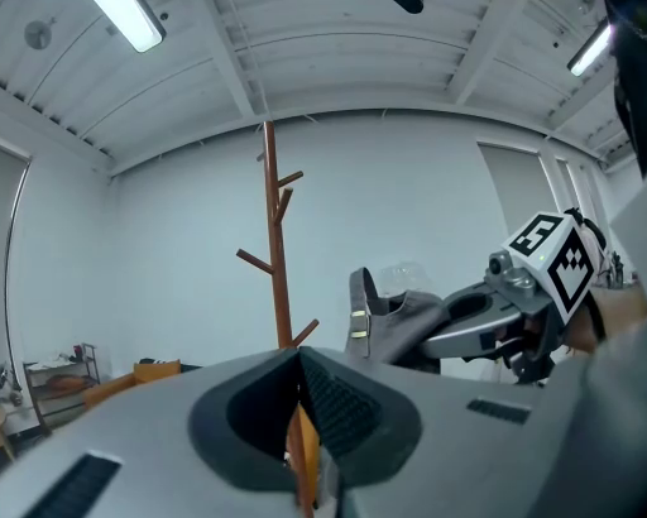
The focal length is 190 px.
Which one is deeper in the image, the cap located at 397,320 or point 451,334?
The cap located at 397,320

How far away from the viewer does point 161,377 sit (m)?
About 1.08 meters

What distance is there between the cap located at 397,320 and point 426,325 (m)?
About 0.03 meters

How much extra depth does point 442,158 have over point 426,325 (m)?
About 1.35 meters

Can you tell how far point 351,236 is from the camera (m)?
About 1.40 meters

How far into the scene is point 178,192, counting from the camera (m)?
About 1.47 meters

